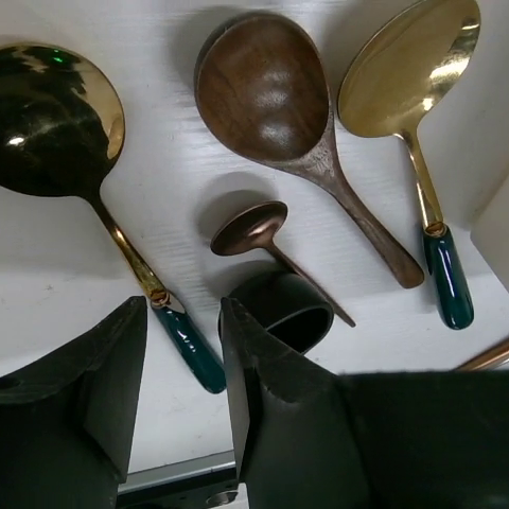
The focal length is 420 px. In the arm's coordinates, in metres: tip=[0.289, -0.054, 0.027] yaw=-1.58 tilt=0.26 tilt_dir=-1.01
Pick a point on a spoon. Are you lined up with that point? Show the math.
Spoon: at (35, 113)
Where the gripper would land: (172, 273)
Error right in the image ≈ -0.032 m
Error up in the image ≈ 0.073 m
Image right, in the arm's axes = (cos(yaw), sin(yaw)) = (cos(-1.58), sin(-1.58)) = (-0.009, -1.000)
Image up, in the arm's axes = (-sin(yaw), cos(yaw)) = (1.000, -0.009)
Move = error right × image right + error up × image up = -0.032 × (-0.009, -1.000) + 0.073 × (1.000, -0.009) = (0.073, 0.031) m
Goal = tip + move = (0.289, -0.054) + (0.073, 0.031) = (0.362, -0.023) m
Distance to move = √(0.073² + 0.031²) = 0.079 m
Lined up (within 0.02 m)? 0.079 ≥ 0.02, so no
